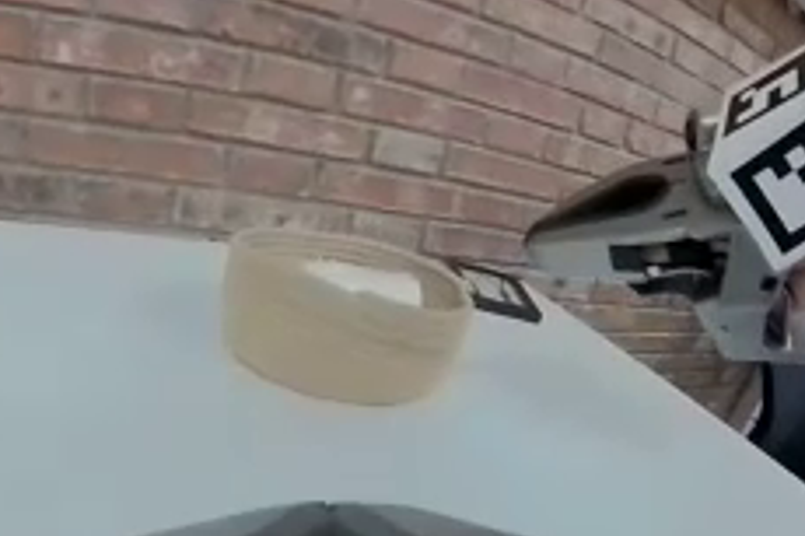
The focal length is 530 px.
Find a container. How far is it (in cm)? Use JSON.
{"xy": [341, 331], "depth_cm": 38.3}
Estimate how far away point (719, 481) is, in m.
0.392
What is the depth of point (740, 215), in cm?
20.9
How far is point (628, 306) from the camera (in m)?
1.045
